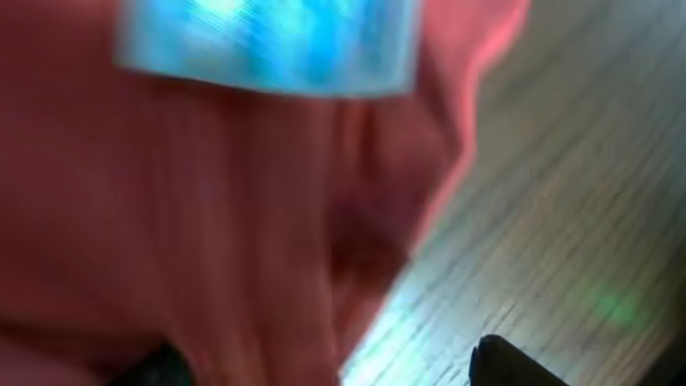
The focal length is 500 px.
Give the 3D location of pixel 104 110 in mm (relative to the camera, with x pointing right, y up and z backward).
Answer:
(-54, 19, -112)

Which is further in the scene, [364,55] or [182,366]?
[364,55]

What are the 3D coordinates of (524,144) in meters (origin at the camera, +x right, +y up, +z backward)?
(0.054, 0.015, -0.147)

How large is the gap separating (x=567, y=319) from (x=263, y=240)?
108mm

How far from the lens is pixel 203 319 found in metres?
0.122

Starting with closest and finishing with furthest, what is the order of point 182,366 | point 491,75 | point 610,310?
point 182,366
point 491,75
point 610,310

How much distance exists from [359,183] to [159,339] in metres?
0.063

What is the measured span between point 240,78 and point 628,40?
4.79 inches

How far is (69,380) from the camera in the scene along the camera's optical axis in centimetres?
11.5

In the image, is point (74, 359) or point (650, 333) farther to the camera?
point (650, 333)

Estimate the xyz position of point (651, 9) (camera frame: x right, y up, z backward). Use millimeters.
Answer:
(98, 58, -157)

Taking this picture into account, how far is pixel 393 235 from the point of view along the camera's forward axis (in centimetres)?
13.7

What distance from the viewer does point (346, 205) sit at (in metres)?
0.131

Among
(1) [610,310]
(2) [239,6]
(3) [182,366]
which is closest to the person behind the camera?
(3) [182,366]

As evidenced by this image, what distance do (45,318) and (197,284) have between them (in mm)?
34

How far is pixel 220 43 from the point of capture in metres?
0.116

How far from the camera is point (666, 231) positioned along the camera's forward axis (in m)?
0.177

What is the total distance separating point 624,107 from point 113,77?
0.150 metres

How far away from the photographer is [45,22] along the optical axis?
105 mm

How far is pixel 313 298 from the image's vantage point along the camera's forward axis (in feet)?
0.428

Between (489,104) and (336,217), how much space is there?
0.178 feet

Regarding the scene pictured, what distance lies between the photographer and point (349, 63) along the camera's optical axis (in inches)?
4.92

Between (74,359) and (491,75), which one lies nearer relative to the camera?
(74,359)
